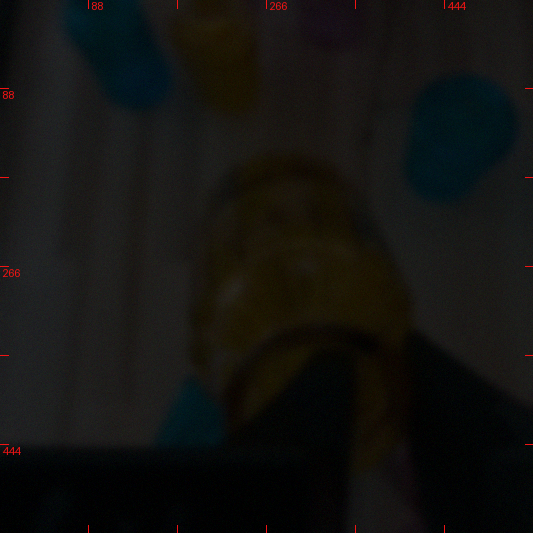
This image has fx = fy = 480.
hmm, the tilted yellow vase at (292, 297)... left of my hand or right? left
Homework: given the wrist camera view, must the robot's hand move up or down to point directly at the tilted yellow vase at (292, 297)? up
